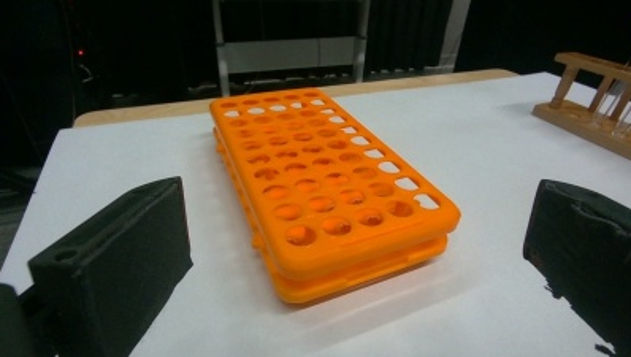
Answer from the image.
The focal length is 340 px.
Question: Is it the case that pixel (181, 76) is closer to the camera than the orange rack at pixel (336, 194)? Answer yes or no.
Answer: No

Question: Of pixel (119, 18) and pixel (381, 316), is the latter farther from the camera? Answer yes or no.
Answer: No

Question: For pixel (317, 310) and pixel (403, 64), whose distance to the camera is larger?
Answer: pixel (403, 64)

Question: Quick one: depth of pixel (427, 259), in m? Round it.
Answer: 0.23

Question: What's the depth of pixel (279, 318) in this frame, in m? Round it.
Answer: 0.21

